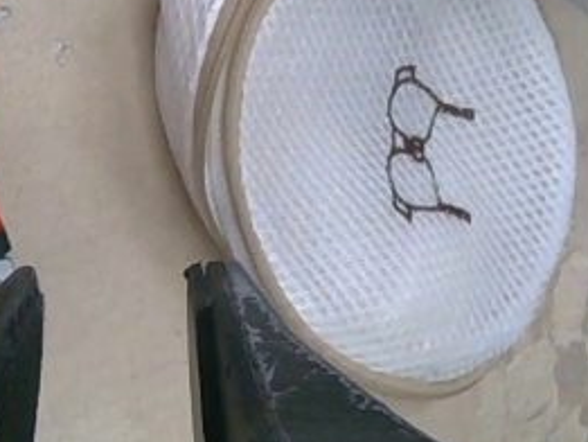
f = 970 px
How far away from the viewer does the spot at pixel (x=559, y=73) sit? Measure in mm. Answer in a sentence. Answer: In camera coordinates, the spot at pixel (x=559, y=73) has a depth of 365 mm.
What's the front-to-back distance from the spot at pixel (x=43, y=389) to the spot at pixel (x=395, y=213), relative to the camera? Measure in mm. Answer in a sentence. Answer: The difference in camera distance, the spot at pixel (x=395, y=213) minus the spot at pixel (x=43, y=389), is 47 mm.
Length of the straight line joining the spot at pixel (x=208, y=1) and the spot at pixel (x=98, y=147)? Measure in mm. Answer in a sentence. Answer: The distance from the spot at pixel (x=208, y=1) to the spot at pixel (x=98, y=147) is 57 mm.
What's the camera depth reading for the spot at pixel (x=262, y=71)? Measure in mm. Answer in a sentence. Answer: The distance between the camera and the spot at pixel (x=262, y=71) comes out to 287 mm.
